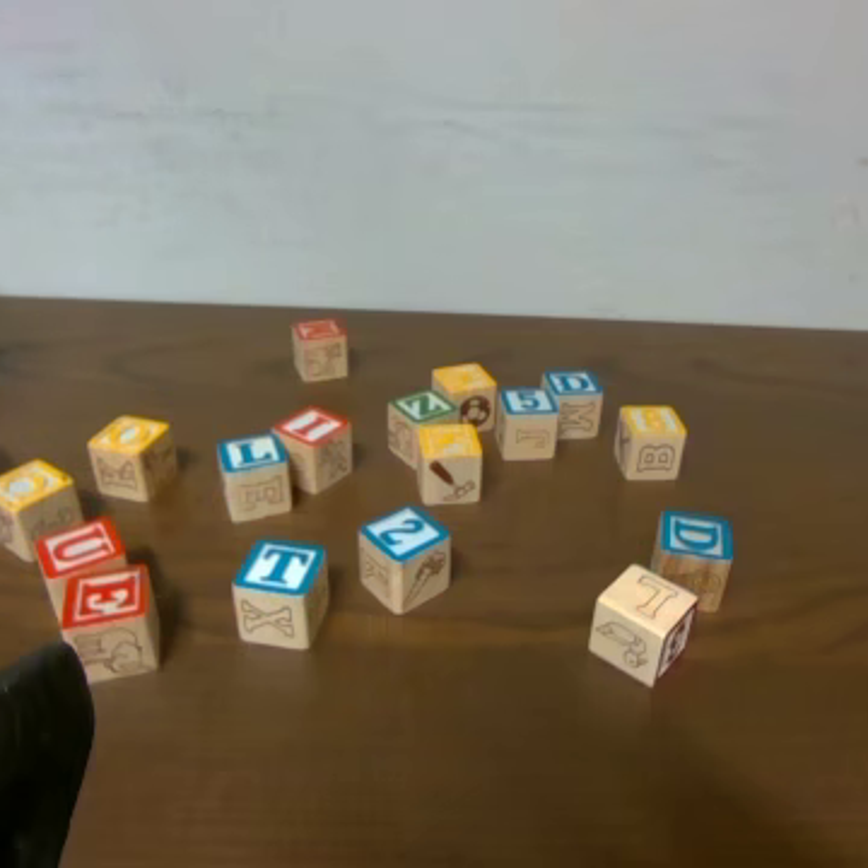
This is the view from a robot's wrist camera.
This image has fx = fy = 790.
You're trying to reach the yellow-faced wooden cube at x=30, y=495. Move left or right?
left
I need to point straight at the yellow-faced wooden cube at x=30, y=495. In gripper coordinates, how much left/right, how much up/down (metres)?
left: 0.200 and down: 0.099
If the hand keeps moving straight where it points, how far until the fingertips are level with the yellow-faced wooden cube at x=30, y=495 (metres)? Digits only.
0.230
